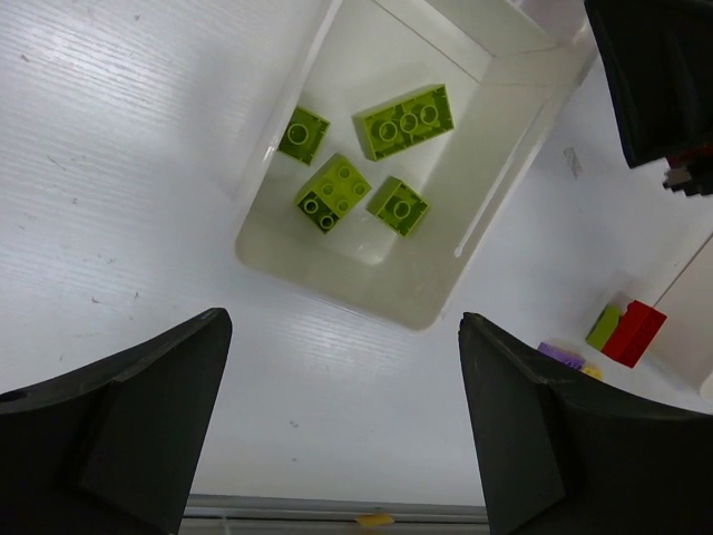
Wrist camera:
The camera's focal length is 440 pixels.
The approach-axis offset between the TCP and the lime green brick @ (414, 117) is 18.9 cm.
